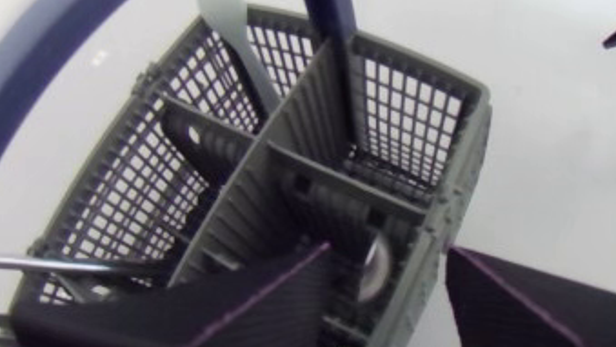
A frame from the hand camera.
[INFO] depth at the pale spoon at (229,11): 19.4 centimetres.
[INFO] viewer distance to point (49,189): 32.2 centimetres.
[INFO] point (80,73) vs point (218,149) nearer: Point (218,149).
[INFO] point (217,137) z distance from camera: 19.1 centimetres.
